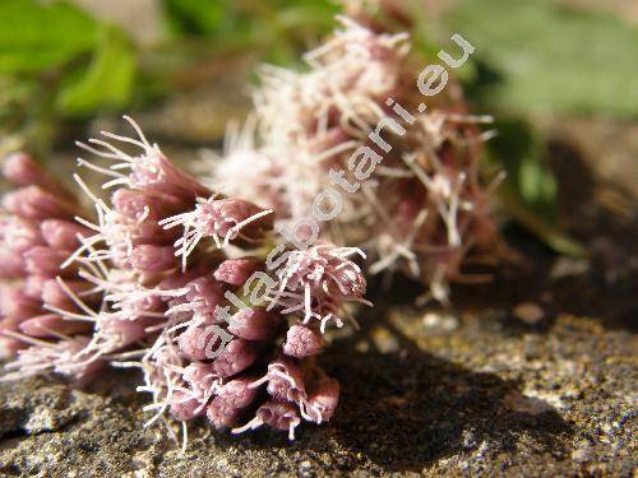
Estimate the pink flower cluster located at (369,158)'s real width, not how big it looks in the image. In m, please. 0.021 m.
What distance is the pink flower cluster located at (369,158) from the camera at, in m? 0.085 m.
What's the spatial distance between the unopened flower bud located at (254,324) and the pink flower cluster located at (369,158), in m? 0.019 m.
